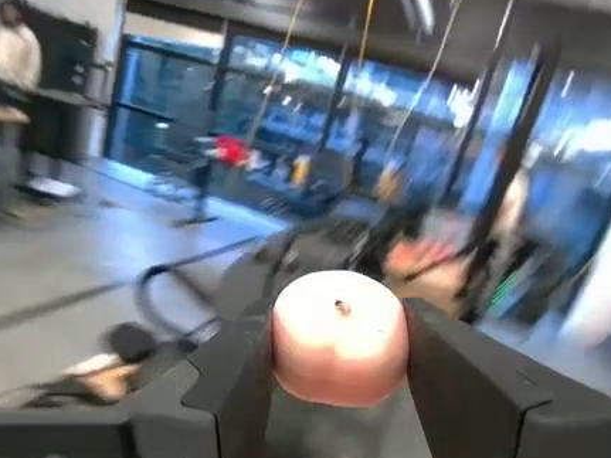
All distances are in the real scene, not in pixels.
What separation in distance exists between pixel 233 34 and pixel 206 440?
181.84 inches

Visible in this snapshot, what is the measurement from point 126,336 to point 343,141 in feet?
12.023

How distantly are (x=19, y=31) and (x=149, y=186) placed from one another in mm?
1754

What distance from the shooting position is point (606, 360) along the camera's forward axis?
144.11 inches

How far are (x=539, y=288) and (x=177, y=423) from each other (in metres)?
2.140

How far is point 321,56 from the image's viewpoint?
3945 millimetres

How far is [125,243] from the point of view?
3710 millimetres

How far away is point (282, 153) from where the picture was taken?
13.570ft

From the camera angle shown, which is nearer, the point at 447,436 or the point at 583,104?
the point at 447,436

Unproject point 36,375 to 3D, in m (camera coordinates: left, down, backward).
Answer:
(1.203, 0.652, -1.985)

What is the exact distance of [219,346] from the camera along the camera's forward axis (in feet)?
0.258

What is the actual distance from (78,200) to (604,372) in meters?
4.670

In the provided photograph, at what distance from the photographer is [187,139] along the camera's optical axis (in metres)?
4.555

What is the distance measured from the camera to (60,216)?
385.7 cm

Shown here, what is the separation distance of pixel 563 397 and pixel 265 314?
0.184ft

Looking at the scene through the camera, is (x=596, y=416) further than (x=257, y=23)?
No

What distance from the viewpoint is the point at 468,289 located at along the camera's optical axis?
5.834ft

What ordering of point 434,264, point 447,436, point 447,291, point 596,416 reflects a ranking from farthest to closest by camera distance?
1. point 434,264
2. point 447,291
3. point 447,436
4. point 596,416

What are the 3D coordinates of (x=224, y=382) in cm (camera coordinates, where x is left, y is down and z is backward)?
(1.2, 2.2, -6.6)

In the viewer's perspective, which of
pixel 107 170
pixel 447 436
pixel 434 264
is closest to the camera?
pixel 447 436

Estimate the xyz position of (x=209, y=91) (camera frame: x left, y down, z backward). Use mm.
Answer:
(929, -1319, -4413)

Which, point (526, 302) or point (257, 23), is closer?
point (526, 302)

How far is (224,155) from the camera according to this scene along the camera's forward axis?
438.7 cm
